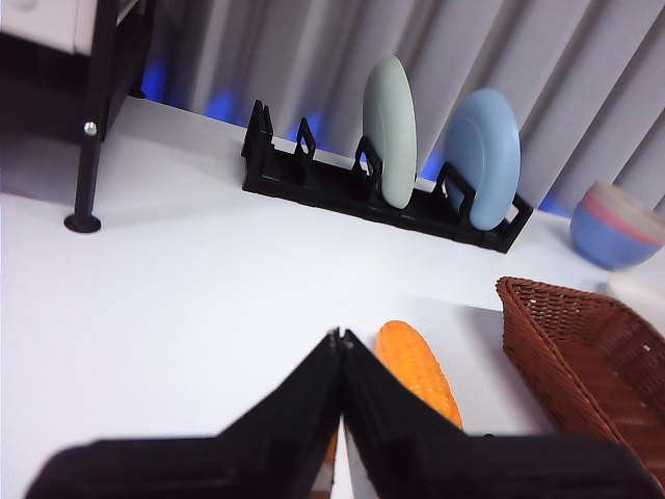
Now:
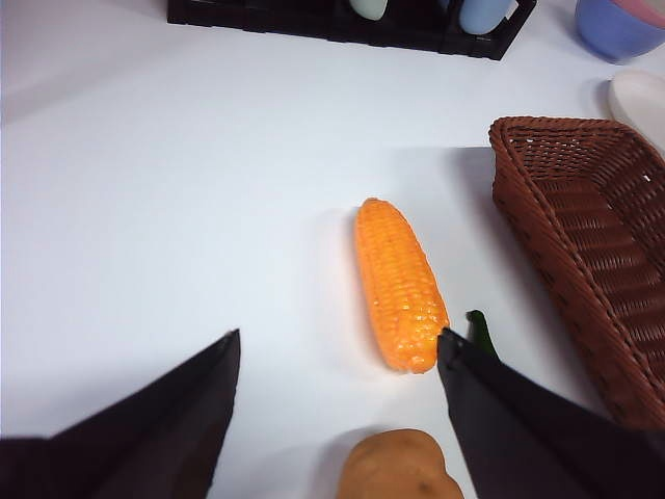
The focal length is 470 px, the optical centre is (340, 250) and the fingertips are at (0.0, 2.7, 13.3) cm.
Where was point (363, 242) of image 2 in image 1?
[383, 349]
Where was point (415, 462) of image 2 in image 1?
out of view
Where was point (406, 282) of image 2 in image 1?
[421, 379]
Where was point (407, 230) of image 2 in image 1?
[423, 342]
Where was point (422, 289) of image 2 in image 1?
[436, 386]
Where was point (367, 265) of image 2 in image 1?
[386, 365]
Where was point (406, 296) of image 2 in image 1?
[421, 389]
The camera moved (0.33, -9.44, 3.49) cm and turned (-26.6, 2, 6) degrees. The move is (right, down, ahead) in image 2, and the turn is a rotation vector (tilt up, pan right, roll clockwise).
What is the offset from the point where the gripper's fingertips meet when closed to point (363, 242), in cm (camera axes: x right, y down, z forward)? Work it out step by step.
In image 1: (383, 349)
Lens distortion: small
With the camera's turn undone = (383, 349) rotated by (26.6, -2, -6) degrees = (365, 123)
Parallax in y = 123 - 242 = -119 px
Pixels from centre = 123 - 250 = -127 px
Depth = (focal length · move down - pixels from centre · move ahead) / parallax = (470 · (-9.44) - (-127) · 3.49) / (-119) = (-4436.8 - (-443.23)) / (-119) = -3993.57 / (-119) = 33.6 cm
Right of the camera = (x - centre x) · depth / focal length = (363 - 340) · 33.6 / 470 = 1.6 cm
Down from the camera = (y - centre y) · depth / focal length = (242 - 250) · 33.6 / 470 = -0.6 cm
From the fingertips = (right, down, depth) - fingertips = (1.6, -0.6, 33.6) - (0.0, 2.7, 13.3) = (1.6, -3.3, 20.3) cm
Would closing now pinch that exact spot? no
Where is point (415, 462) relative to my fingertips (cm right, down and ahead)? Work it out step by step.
In image 1: out of view, so can't triangulate
Depth by eye ≈ 23.5 cm
Right of the camera = (x - centre x) · depth / focal length = (415 - 340) · 23.5 / 470 = 3.8 cm
Down from the camera = (y - centre y) · depth / focal length = (462 - 250) · 23.5 / 470 = 10.6 cm
From the fingertips = (right, down, depth) - fingertips = (3.8, 10.6, 23.5) - (0.0, 2.7, 13.3) = (3.8, 7.9, 10.2) cm
Would closing now pinch that exact spot? no
